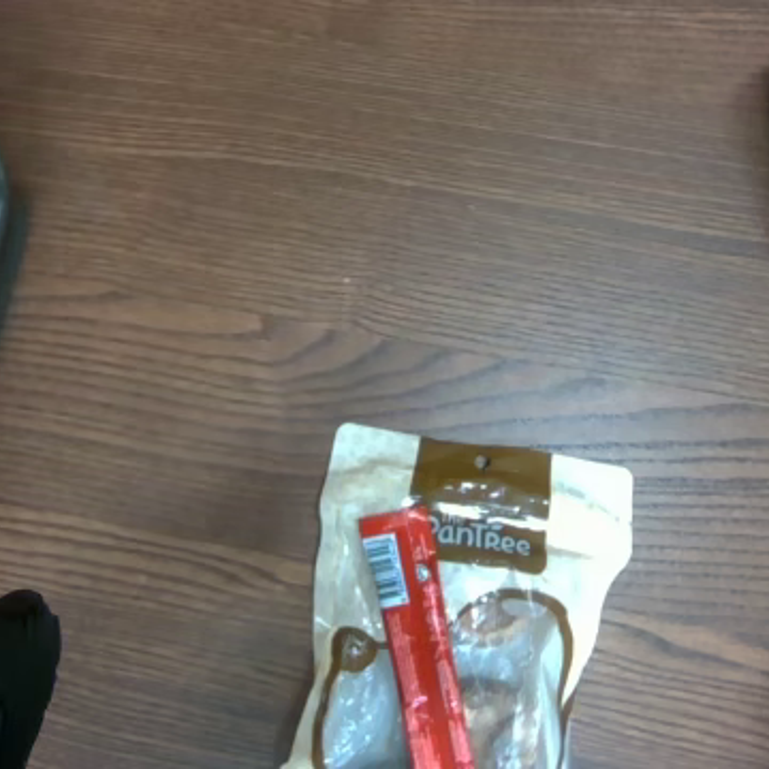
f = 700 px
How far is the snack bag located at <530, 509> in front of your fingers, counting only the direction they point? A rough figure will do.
about 21 centimeters
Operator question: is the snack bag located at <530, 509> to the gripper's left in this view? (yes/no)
no
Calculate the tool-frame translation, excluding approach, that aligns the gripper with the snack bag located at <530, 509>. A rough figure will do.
right by 6 centimeters, down by 13 centimeters
